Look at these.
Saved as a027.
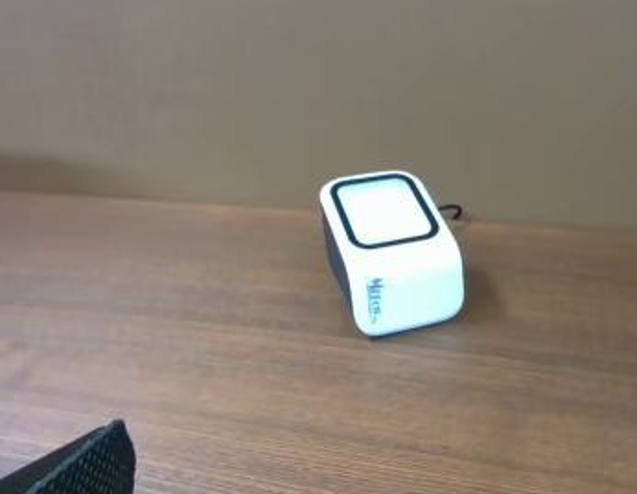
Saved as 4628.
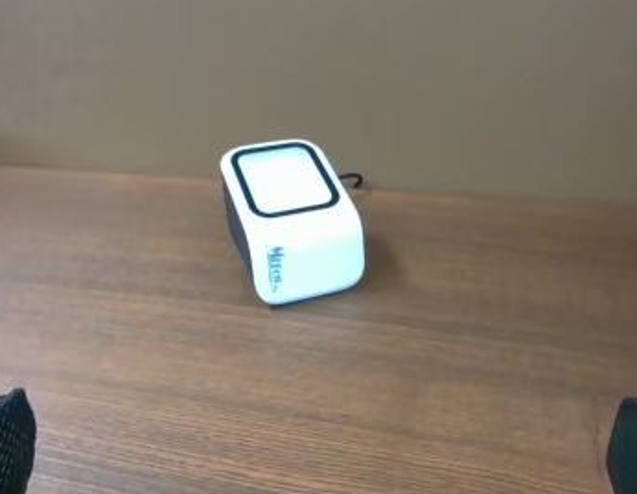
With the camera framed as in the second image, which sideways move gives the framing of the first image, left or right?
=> Left
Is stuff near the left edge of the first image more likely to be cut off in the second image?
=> Yes
